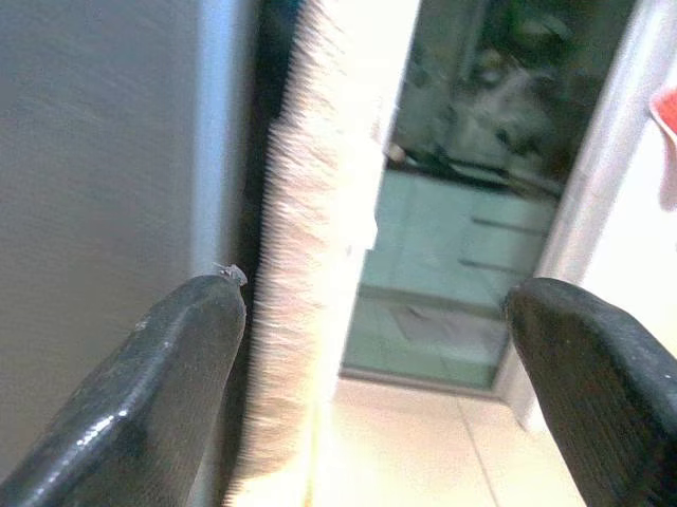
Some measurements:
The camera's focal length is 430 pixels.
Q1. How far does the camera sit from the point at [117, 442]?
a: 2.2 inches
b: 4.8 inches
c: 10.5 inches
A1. a

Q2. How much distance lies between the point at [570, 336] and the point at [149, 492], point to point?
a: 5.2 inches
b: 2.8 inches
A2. b

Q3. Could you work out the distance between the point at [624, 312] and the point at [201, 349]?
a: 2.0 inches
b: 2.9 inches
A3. b

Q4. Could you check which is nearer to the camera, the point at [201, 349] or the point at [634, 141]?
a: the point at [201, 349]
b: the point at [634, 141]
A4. a

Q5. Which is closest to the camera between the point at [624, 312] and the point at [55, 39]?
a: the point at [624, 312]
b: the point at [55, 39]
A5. a

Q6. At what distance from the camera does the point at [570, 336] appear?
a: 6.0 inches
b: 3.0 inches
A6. b

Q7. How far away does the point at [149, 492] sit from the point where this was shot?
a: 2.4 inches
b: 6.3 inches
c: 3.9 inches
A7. a

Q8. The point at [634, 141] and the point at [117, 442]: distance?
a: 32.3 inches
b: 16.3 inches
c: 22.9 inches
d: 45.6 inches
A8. d

